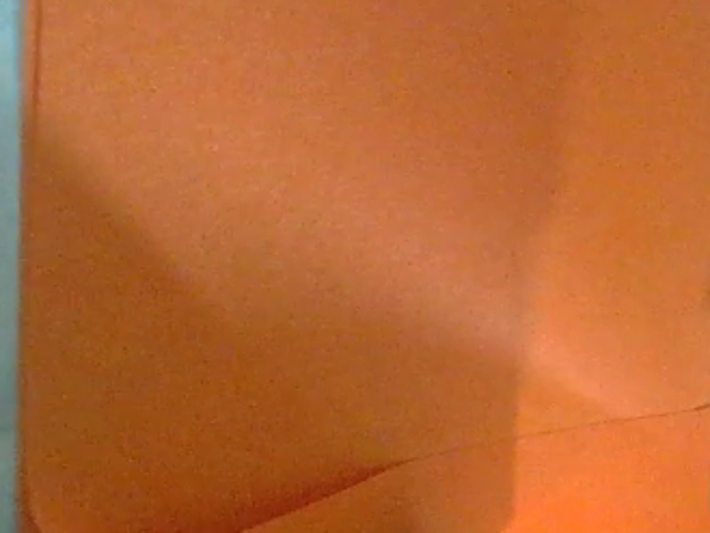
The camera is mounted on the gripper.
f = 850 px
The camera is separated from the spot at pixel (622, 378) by 11 cm.
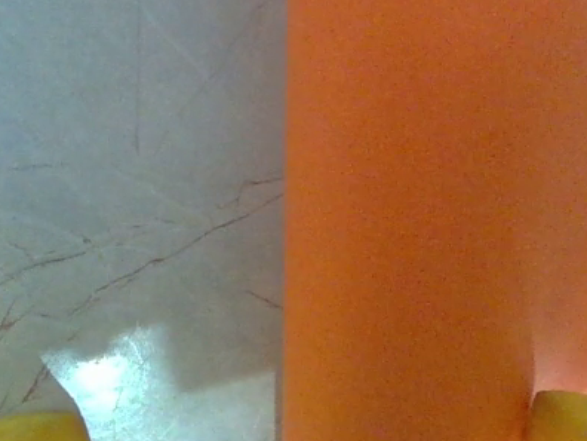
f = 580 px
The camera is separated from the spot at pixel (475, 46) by 8 cm.
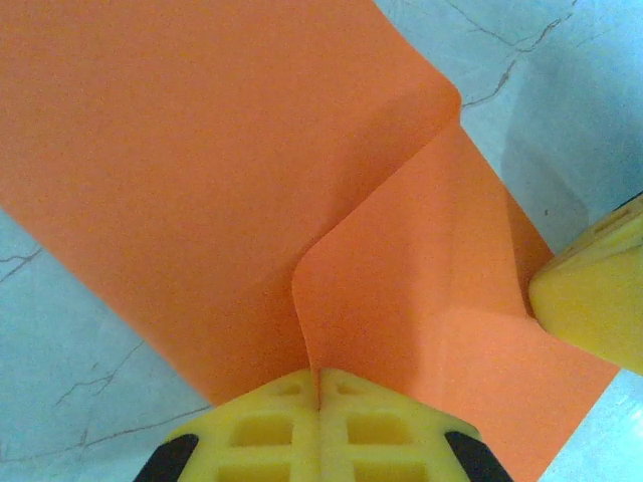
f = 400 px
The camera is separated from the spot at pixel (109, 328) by 8 cm.
